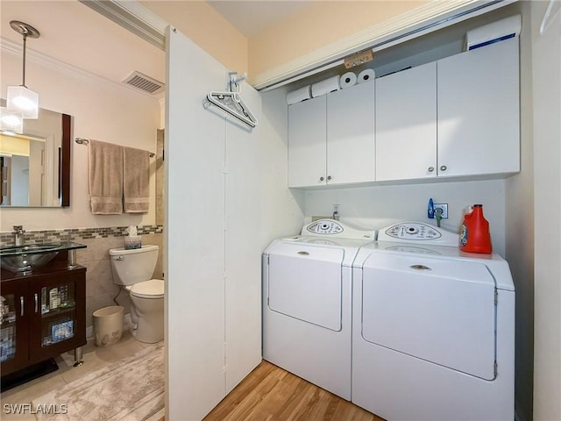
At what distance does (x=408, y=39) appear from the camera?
120 centimetres

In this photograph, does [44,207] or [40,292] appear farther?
[44,207]

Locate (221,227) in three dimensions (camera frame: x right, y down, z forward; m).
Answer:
(-0.38, 0.11, 1.39)

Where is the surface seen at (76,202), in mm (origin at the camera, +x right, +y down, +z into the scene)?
(-2002, -82, 2152)

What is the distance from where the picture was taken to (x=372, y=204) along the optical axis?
2006 millimetres

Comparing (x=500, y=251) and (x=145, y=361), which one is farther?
(x=145, y=361)

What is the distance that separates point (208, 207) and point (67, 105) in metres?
2.05

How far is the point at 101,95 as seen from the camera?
2.31 meters

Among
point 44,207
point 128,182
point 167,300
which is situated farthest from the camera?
point 128,182

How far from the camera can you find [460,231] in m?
1.57

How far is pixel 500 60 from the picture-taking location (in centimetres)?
124

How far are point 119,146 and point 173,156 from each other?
1.84 metres

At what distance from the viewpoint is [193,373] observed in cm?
121

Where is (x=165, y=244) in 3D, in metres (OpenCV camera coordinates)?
(-0.56, 0.16, 1.07)

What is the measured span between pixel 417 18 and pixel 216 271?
174cm

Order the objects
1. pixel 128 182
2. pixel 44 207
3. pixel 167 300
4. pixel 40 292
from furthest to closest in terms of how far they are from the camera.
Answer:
pixel 128 182 > pixel 44 207 > pixel 40 292 > pixel 167 300

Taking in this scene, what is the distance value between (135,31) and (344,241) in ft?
6.03

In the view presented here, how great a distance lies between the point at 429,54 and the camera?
170 cm

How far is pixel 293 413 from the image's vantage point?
1.34m

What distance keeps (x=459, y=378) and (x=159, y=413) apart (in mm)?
1707

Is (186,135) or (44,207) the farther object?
(44,207)

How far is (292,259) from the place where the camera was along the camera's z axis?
1.64 metres

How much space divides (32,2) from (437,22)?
2419 mm
